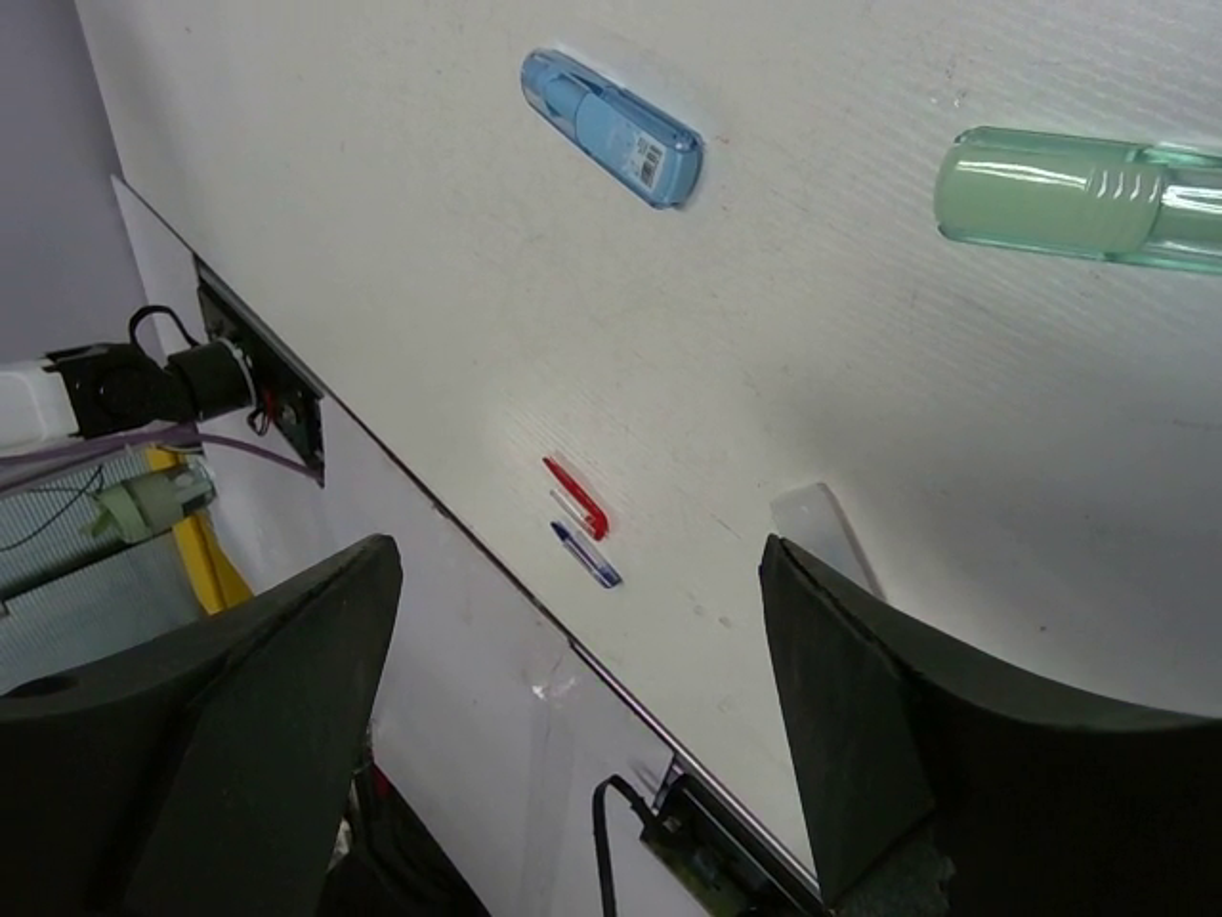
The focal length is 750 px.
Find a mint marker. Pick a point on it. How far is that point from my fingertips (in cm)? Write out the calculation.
Where the fingertips would meet: at (579, 553), depth ~ 14.9 cm
Mint marker: at (1070, 197), depth ~ 16.9 cm
Forward = object depth - fingertip depth = 16.9 - 14.9 = 2.0 cm
Right of the fingertips ~ 11.1 cm
Down from the fingertips ~ -7.9 cm
Straight-line distance = sqrt(forward**2 + right**2 + down**2) = sqrt(2.0**2 + 11.1**2 + (-7.9)**2) = 13.8 cm
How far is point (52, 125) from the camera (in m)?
0.713
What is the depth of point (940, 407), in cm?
22.5
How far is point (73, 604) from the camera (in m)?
3.995
